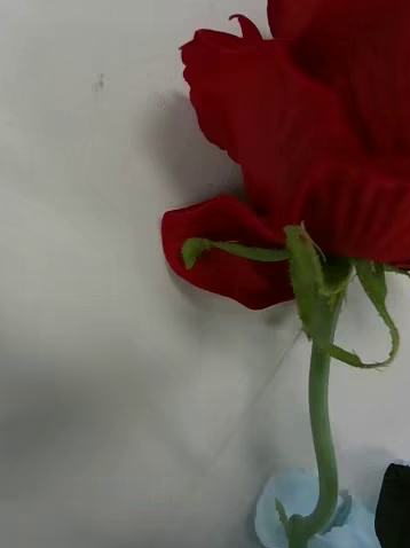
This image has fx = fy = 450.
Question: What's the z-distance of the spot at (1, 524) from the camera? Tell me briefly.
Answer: The spot at (1, 524) lies at roughly 11.8cm from the camera.

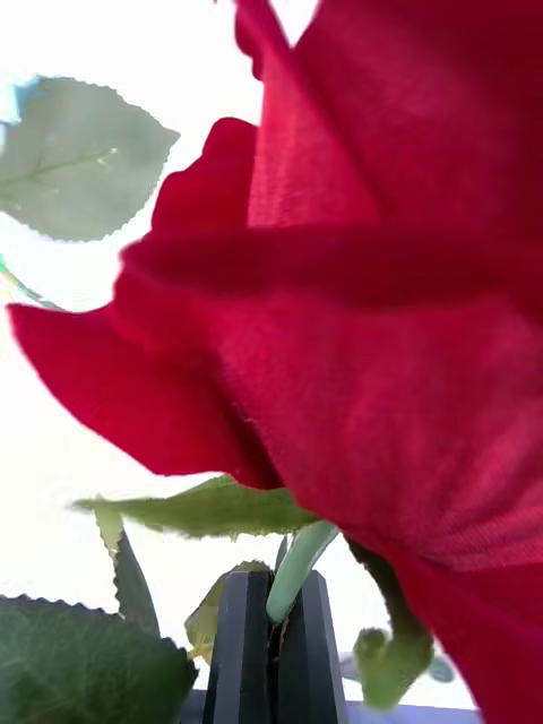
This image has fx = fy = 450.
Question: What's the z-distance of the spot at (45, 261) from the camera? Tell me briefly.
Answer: The spot at (45, 261) lies at roughly 29.1cm from the camera.

